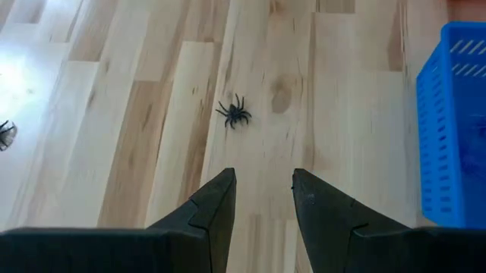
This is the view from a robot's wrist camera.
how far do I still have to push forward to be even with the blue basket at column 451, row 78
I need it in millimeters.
Approximately 75 millimeters
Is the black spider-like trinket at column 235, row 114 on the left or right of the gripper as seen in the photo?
Left
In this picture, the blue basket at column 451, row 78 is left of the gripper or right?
Right
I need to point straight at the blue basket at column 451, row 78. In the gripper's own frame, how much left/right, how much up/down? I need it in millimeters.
132 millimeters to the right, then 37 millimeters up
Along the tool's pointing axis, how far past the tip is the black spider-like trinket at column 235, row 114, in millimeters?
Approximately 130 millimeters
